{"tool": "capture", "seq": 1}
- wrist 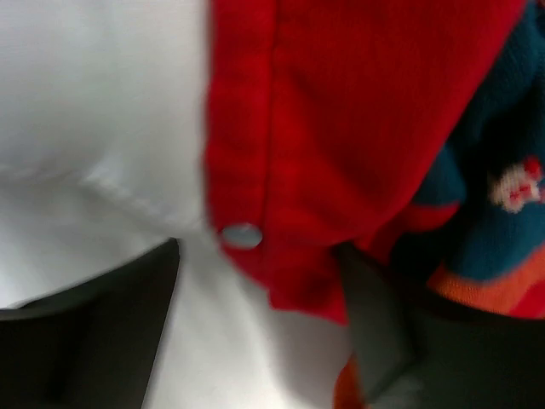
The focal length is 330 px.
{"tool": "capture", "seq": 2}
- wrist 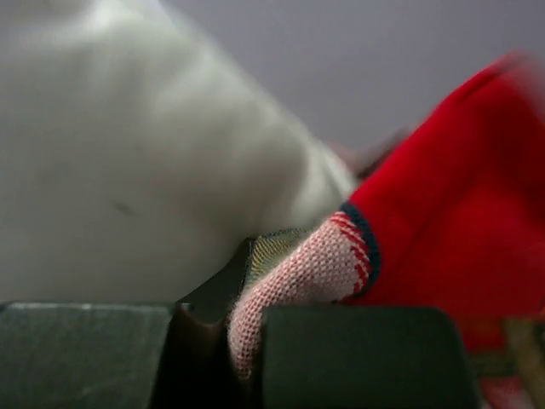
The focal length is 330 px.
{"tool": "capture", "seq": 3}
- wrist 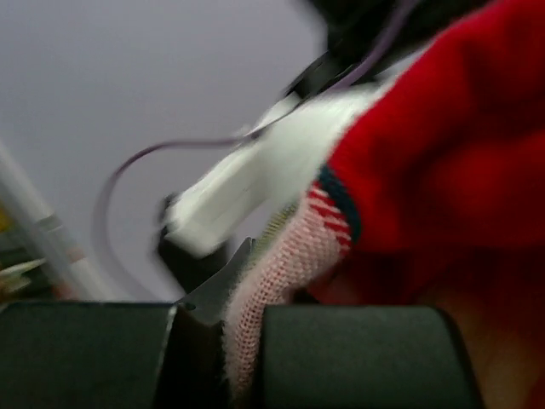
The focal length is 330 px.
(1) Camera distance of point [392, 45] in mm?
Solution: 269 millimetres
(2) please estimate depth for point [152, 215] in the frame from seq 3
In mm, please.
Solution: 731 millimetres
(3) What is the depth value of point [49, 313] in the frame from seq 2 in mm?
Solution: 33 millimetres
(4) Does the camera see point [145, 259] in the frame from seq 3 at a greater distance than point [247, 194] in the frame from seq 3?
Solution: yes
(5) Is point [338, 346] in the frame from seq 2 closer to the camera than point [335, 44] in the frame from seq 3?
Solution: yes
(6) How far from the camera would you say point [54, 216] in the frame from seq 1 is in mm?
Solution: 241 millimetres
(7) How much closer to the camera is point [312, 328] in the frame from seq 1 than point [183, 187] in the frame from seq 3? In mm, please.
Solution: 405 millimetres
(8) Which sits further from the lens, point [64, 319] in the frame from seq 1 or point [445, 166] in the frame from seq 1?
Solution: point [445, 166] in the frame from seq 1
